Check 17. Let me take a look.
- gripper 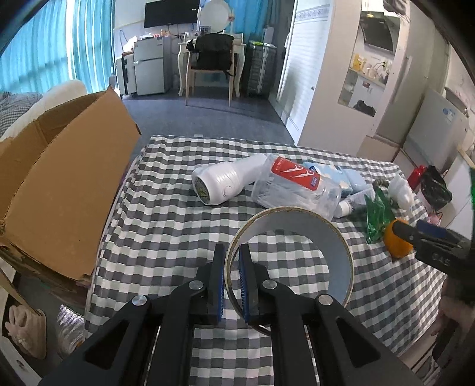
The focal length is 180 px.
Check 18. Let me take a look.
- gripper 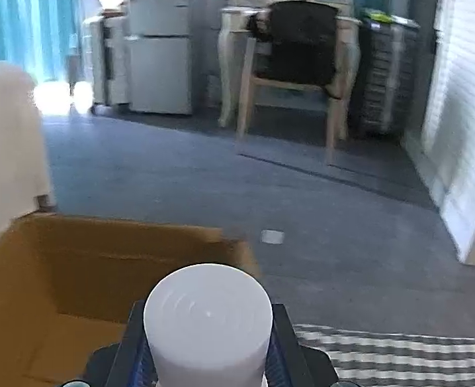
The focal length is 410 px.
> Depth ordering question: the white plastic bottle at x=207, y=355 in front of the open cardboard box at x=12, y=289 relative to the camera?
Yes
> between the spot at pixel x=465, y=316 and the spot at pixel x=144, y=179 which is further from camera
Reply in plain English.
Out of the spot at pixel x=465, y=316 and the spot at pixel x=144, y=179, the one further from the camera is the spot at pixel x=144, y=179.
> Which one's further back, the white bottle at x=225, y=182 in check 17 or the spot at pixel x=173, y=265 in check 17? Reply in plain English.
Between the white bottle at x=225, y=182 in check 17 and the spot at pixel x=173, y=265 in check 17, the greater distance from the camera belongs to the white bottle at x=225, y=182 in check 17.
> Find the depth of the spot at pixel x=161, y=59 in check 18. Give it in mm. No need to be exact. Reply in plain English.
The depth of the spot at pixel x=161, y=59 in check 18 is 2350 mm.
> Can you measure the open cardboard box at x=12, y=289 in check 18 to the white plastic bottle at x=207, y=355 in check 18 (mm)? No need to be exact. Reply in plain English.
As the crow flies, the open cardboard box at x=12, y=289 in check 18 to the white plastic bottle at x=207, y=355 in check 18 is 363 mm.
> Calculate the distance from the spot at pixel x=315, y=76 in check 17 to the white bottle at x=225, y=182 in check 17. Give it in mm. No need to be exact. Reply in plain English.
A straight line from the spot at pixel x=315, y=76 in check 17 to the white bottle at x=225, y=182 in check 17 would be 1198 mm long.
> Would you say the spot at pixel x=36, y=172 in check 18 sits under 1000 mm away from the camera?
No
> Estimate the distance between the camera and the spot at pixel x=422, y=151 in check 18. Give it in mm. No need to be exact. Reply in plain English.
The estimated depth of the spot at pixel x=422, y=151 in check 18 from the camera is 2011 mm.
